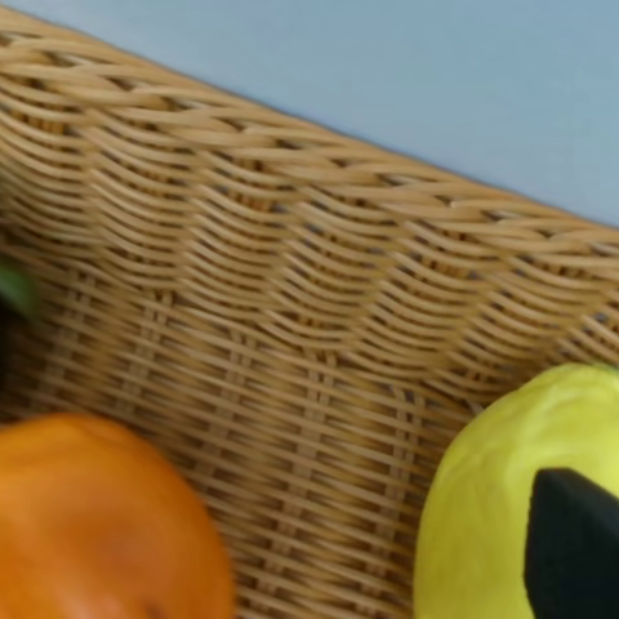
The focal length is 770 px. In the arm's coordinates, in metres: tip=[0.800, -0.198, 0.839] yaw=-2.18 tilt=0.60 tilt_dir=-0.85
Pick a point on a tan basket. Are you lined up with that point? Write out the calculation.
Tan basket: pixel (295, 302)
Going straight down, the gripper lands at: (191, 493)
Gap right in the image ≈ 0.025 m
Gap up in the image ≈ 0.048 m
Image right, in the arm's axes = (cos(yaw), sin(yaw)) = (cos(-2.18), sin(-2.18)) = (-0.572, -0.820)
Image up, in the arm's axes = (-sin(yaw), cos(yaw)) = (0.820, -0.572)
Move = gap right × image right + gap up × image up = 0.025 × (-0.572, -0.820) + 0.048 × (0.820, -0.572) = (0.025, -0.048) m
New position = tip + move = (0.800, -0.198) + (0.025, -0.048) = (0.825, -0.246) m
Distance to move = √(0.025² + (-0.048)²) = 0.054 m
Lined up (within 0.02 m)? 0.054 ≥ 0.02, so no
